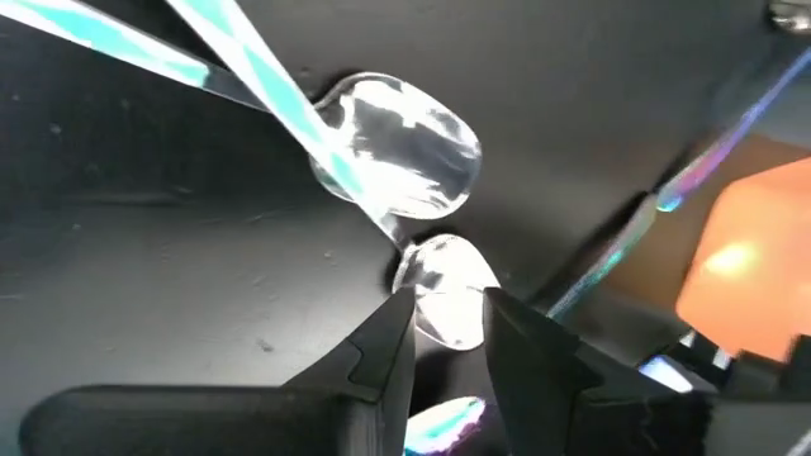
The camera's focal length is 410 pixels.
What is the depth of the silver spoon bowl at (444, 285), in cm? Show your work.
Actual size ≈ 4.0 cm
Edge pixels: (429, 337), (460, 238)
Size in the image = √((460 − 429)² + (337 − 238)²) = 104 px
Distance = focal length × actual size ÷ size in the image = 410 × 4.0 ÷ 104 = 15.8 cm
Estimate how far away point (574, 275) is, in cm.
21.8
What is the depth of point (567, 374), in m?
0.062
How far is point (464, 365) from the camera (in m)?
0.198
